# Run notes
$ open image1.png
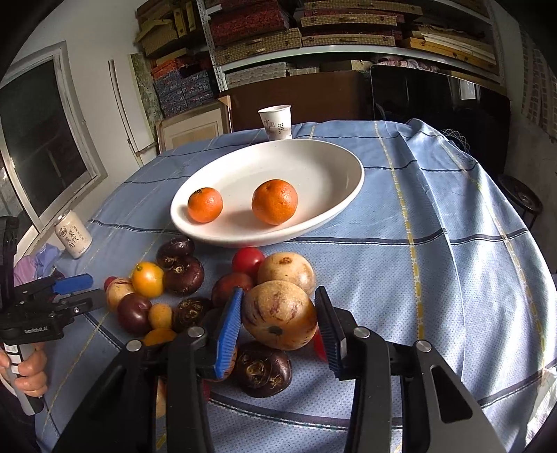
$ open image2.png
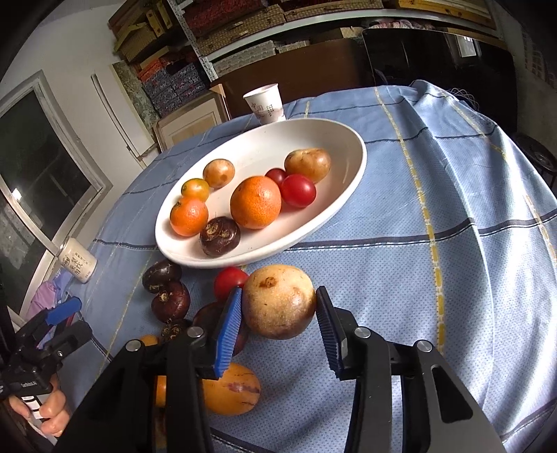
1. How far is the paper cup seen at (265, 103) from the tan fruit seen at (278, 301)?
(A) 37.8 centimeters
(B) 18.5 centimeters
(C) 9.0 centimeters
A
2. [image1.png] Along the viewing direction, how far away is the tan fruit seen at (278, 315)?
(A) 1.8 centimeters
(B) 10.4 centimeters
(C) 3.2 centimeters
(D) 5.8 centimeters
B
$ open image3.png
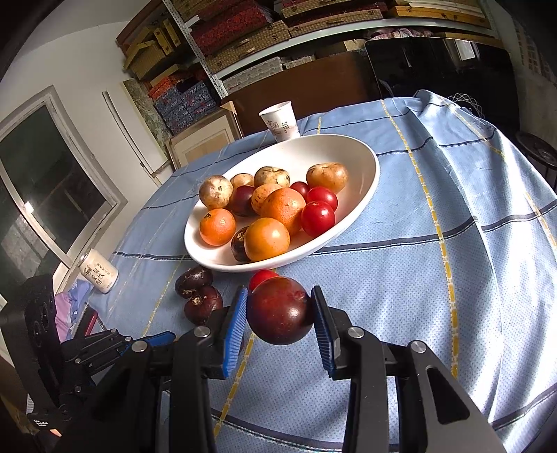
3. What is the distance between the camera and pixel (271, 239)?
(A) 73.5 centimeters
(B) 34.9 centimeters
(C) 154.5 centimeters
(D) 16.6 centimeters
D
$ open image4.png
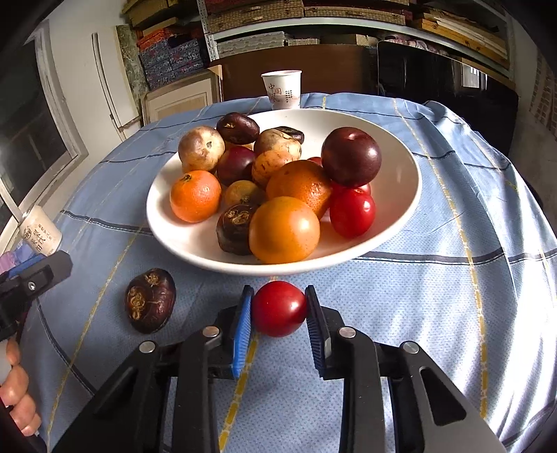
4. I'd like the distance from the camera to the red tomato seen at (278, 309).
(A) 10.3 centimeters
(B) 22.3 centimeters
A
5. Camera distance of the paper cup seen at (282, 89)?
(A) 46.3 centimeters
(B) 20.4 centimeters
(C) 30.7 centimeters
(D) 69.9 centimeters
C
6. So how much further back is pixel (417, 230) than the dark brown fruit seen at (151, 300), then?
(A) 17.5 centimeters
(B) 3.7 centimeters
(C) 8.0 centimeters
B
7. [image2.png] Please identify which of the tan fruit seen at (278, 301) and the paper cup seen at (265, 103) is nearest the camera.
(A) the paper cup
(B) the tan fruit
B
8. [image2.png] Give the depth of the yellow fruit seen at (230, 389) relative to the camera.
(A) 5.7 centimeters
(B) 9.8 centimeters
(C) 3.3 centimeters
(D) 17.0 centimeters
B
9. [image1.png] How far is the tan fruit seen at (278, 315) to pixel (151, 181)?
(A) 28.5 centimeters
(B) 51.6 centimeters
B
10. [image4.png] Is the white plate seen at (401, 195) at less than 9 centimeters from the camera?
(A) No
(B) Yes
A
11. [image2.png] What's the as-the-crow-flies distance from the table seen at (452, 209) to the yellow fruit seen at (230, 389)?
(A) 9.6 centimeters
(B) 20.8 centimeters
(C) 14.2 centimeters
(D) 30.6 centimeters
B
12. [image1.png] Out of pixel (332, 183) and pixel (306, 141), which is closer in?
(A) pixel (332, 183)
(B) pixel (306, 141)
A
